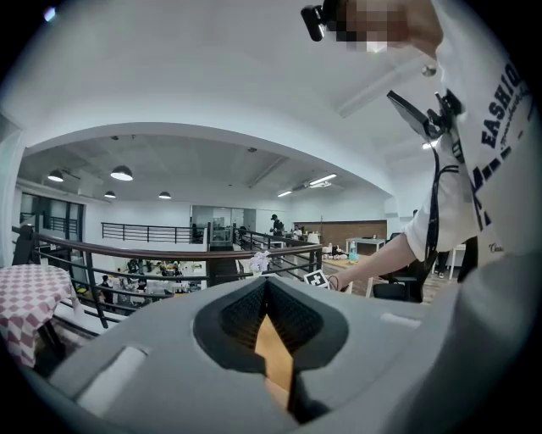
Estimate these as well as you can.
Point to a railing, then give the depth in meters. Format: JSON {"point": [169, 253], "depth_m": 0.9}
